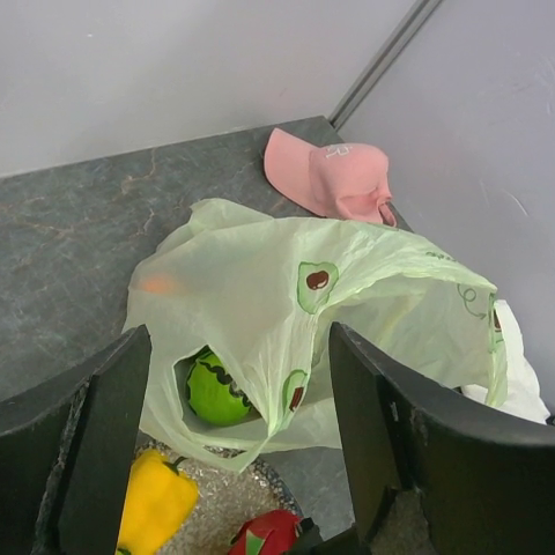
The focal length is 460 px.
How far should the hand move laterally to line up with the bag at x=243, y=283? Answer: Right: 0.2 centimetres
distance gripper fingertips→the green fruit at x=215, y=398? Answer: 34.5 centimetres
If the end effector travels 10 centimetres straight along where it's pointed, does it stop short of the bag at x=243, y=283? Answer yes or no. Answer: Yes
